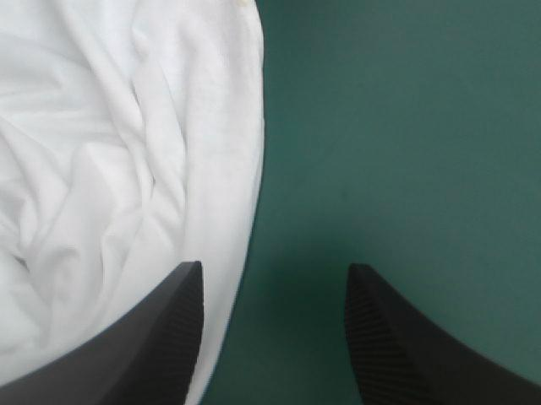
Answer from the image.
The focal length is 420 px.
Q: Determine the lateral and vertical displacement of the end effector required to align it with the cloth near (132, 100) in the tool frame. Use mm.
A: Left by 73 mm / up by 36 mm
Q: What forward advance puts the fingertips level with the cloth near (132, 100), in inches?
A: ~4.6 in
